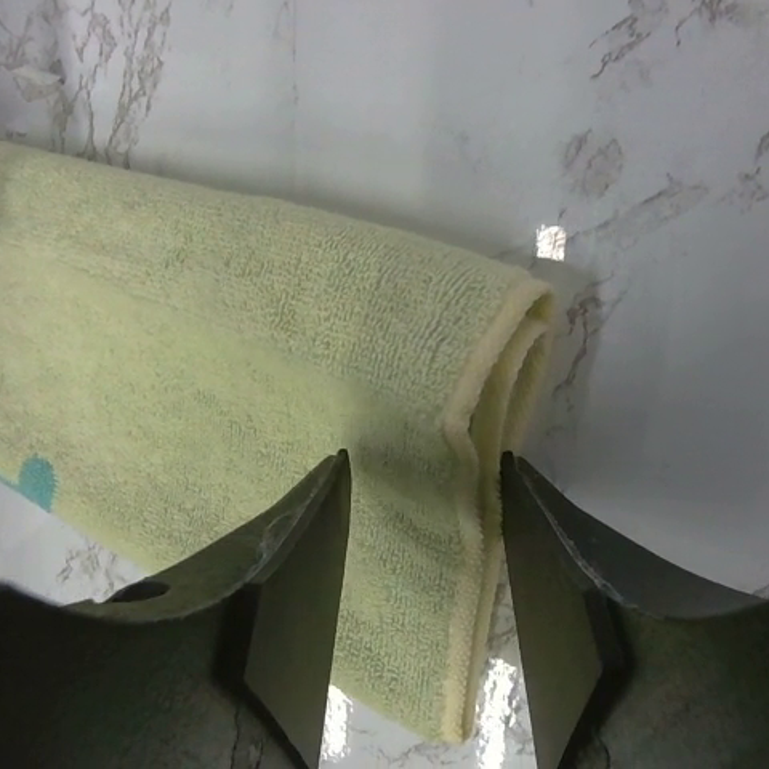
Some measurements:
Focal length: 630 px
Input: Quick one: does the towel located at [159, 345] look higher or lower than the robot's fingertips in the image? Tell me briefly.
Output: In the image, the towel located at [159, 345] appears higher than the robot's fingertips.
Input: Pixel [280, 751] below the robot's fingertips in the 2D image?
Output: Yes.
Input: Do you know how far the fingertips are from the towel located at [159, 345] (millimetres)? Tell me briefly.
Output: Looks like 89 mm.
